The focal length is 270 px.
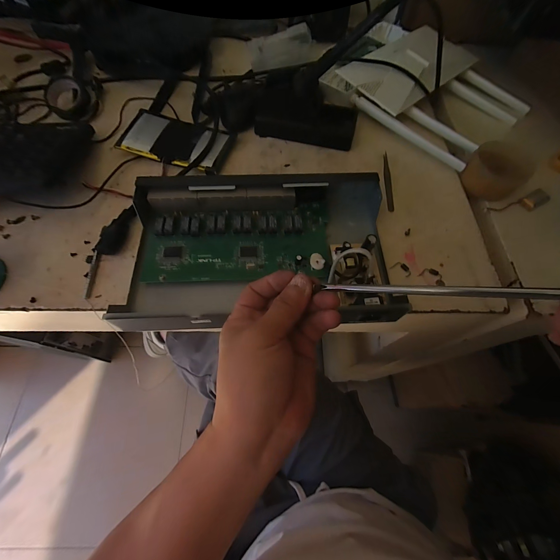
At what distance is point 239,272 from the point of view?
12.03 inches

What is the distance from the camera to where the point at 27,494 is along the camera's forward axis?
2.639 feet

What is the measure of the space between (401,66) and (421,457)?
98.6 centimetres

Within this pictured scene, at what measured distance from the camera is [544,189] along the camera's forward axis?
0.368 m

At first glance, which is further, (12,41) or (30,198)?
(12,41)

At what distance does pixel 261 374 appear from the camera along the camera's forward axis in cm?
16.6

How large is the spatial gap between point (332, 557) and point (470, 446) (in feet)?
2.023

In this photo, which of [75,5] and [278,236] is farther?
[75,5]

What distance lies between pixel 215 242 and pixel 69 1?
1.805 ft

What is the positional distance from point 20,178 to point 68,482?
3.211 ft

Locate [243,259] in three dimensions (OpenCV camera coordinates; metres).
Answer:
(-0.043, -0.024, 0.311)

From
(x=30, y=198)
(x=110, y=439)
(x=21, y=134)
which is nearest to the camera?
(x=30, y=198)

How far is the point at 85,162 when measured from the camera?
0.367 m

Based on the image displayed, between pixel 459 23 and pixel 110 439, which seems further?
pixel 110 439

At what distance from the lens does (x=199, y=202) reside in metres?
0.322

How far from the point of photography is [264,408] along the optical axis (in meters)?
0.163

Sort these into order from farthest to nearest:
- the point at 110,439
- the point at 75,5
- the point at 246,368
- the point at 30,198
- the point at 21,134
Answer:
the point at 110,439, the point at 75,5, the point at 21,134, the point at 30,198, the point at 246,368

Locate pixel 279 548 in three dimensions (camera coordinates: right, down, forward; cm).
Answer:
(0.0, 27.8, 27.8)

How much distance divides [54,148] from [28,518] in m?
1.064

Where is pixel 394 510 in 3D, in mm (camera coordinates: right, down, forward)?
(157, 316, 368)

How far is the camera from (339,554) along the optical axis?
0.267m

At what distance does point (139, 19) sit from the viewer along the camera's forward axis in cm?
47.8

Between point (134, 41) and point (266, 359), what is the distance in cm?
60.0
